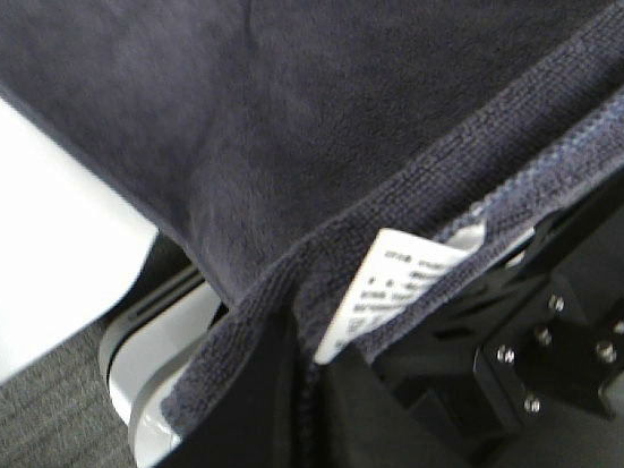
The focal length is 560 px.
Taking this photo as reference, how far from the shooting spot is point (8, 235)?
25.5 centimetres

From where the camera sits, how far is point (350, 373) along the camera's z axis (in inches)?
3.66

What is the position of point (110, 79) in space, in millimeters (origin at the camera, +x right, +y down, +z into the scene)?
(-97, -74, 265)

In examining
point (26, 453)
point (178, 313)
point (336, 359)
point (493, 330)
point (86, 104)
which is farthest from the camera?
point (26, 453)

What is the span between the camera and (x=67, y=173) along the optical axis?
26.4 cm

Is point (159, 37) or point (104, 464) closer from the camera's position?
point (159, 37)

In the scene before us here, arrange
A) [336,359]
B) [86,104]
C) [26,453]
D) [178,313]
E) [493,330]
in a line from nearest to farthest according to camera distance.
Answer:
[336,359] → [86,104] → [493,330] → [178,313] → [26,453]

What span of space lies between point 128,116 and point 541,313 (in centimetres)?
26.8

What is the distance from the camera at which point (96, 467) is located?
105.0 centimetres

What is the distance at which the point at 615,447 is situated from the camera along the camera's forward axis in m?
0.370

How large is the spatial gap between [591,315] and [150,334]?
1.558 ft

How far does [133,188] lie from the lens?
0.270 m

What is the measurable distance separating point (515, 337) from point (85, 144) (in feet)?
0.877

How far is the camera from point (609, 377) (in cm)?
30.6

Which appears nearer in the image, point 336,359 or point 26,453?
point 336,359

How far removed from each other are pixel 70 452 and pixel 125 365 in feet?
1.536

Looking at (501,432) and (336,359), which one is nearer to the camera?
(336,359)

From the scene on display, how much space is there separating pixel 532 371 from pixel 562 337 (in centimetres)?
2.7

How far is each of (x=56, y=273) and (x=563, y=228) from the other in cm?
37.2

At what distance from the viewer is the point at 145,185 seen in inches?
10.66

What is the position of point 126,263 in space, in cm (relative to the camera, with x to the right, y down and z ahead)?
(-9.3, 1.5, 27.9)

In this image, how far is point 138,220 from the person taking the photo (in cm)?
28.0

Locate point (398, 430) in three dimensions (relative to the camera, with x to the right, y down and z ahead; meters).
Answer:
(0.012, 0.026, 0.077)
